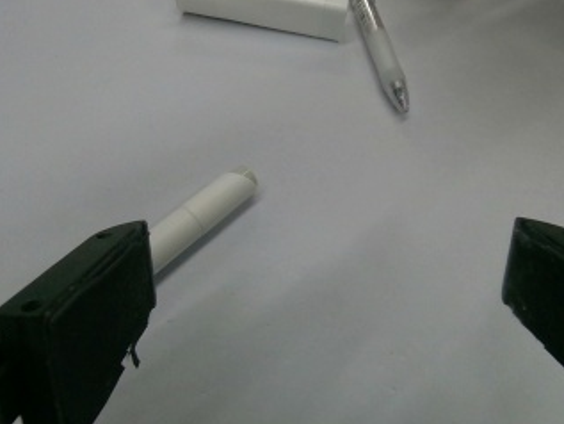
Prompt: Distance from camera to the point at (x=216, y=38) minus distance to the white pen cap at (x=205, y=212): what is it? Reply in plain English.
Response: 2.7 inches behind.

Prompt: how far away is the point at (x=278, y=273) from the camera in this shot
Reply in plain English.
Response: 5.3 inches, roughly.

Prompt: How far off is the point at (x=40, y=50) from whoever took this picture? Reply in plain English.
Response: 7.4 inches.

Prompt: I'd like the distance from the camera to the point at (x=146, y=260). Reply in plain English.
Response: Estimated at 3.3 inches.

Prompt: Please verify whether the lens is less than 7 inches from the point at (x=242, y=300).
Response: yes

